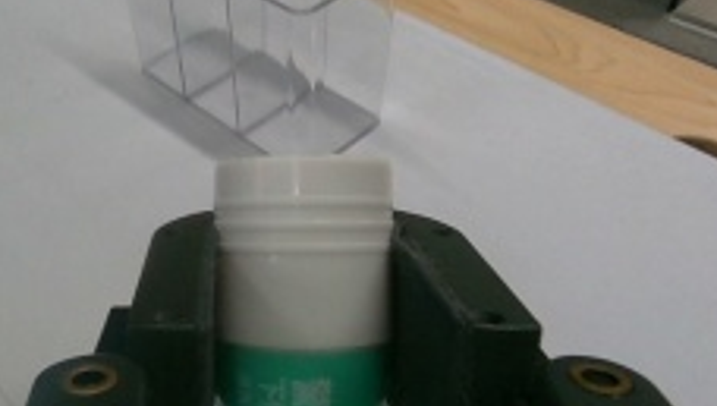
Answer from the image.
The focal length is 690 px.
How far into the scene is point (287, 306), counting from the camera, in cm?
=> ~8.8 cm
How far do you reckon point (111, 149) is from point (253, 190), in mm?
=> ~257 mm
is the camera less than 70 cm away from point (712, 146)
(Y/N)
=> Y
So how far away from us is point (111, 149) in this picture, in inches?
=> ~12.7 in
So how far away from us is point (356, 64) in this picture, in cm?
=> ~30.0 cm
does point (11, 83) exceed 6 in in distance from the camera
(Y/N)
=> Y
